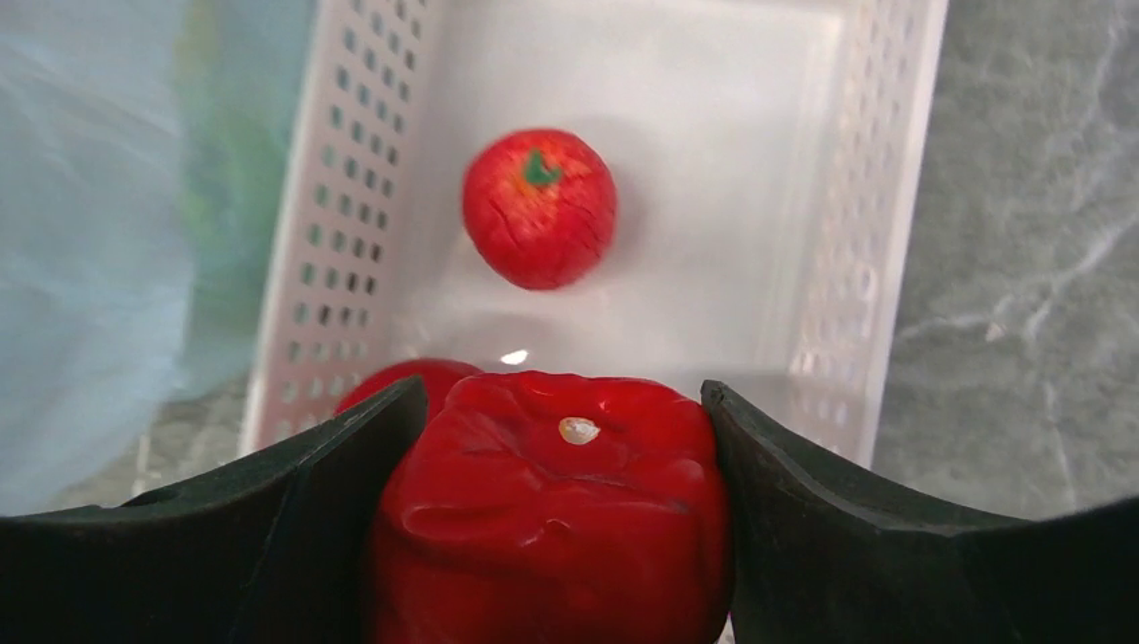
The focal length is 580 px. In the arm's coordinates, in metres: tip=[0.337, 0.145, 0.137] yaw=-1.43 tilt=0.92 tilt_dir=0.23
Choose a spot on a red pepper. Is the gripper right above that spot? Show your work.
Red pepper: pixel (551, 540)
Where the gripper would land: (557, 392)
Error right in the picture ≈ 0.009 m
Error up in the picture ≈ -0.017 m
Picture right, in the arm's axes = (cos(yaw), sin(yaw)) = (cos(-1.43), sin(-1.43)) = (0.140, -0.990)
Picture up, in the arm's axes = (-sin(yaw), cos(yaw)) = (0.990, 0.140)
Move = error right · picture right + error up · picture up = 0.009 · (0.140, -0.990) + (-0.017) · (0.990, 0.140) = (-0.016, -0.011) m
Target = tip + move = (0.337, 0.145) + (-0.016, -0.011) = (0.321, 0.134) m
Distance to move = √((-0.016)² + (-0.011)²) = 0.019 m
Lined up (within 0.02 m)? 0.019 < 0.02, so yes
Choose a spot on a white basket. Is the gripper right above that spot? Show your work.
White basket: pixel (746, 103)
Where the gripper would land: (557, 392)
Error right in the picture ≈ 0.067 m
Error up in the picture ≈ 0.125 m
Picture right, in the arm's axes = (cos(yaw), sin(yaw)) = (cos(-1.43), sin(-1.43)) = (0.140, -0.990)
Picture up, in the arm's axes = (-sin(yaw), cos(yaw)) = (0.990, 0.140)
Move = error right · picture right + error up · picture up = 0.067 · (0.140, -0.990) + 0.125 · (0.990, 0.140) = (0.133, -0.049) m
Target = tip + move = (0.337, 0.145) + (0.133, -0.049) = (0.470, 0.096) m
Distance to move = √(0.133² + (-0.049)²) = 0.142 m
Lined up (within 0.02 m)? 0.142 ≥ 0.02, so no
